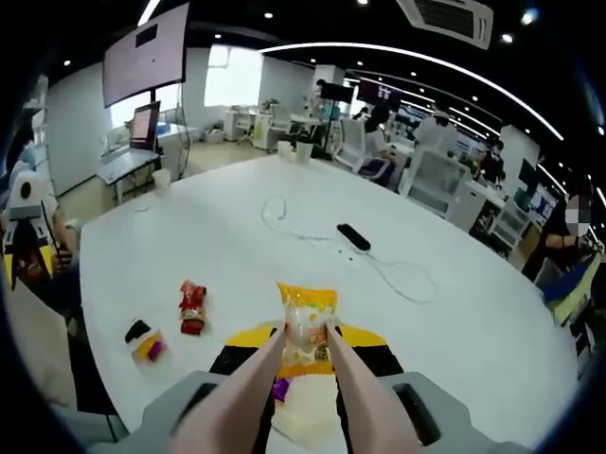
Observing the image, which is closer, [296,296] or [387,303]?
[296,296]

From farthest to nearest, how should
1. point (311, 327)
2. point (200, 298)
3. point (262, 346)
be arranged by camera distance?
point (200, 298), point (311, 327), point (262, 346)

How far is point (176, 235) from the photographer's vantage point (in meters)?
0.444

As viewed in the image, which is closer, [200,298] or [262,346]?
[262,346]

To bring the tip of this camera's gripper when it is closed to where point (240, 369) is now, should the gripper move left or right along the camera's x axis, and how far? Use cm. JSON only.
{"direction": "left", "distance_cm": 3.4}

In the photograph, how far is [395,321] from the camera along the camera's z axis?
13.64 inches

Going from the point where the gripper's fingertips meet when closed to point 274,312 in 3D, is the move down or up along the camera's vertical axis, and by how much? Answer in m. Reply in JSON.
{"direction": "down", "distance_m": 0.085}

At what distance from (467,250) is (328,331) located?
0.797 meters

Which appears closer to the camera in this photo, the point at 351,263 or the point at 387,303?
the point at 387,303

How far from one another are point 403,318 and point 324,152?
404.7cm

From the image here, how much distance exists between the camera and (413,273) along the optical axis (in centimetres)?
46.2

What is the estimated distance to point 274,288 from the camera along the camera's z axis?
37.4 centimetres

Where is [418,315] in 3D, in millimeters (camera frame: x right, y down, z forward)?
(241, 177, 360)

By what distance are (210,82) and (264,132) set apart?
2150 millimetres

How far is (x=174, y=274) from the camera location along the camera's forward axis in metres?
0.350

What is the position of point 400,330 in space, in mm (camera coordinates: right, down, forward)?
(183, 190, 329)

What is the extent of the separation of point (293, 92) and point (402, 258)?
6254mm

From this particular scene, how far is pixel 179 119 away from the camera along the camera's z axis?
3.224m

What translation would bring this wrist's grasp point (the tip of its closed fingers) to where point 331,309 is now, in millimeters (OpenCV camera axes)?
(6, -3, 3)

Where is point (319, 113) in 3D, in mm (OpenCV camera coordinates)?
(277, -2557, 3680)

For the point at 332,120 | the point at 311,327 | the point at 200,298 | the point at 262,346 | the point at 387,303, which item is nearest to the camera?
the point at 262,346

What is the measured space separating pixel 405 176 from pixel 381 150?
44.3 centimetres

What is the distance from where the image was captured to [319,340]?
11.4 centimetres

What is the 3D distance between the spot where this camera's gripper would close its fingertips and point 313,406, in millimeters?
204

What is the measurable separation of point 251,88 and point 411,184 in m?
4.865

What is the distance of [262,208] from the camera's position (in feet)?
1.967

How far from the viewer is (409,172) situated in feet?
5.005
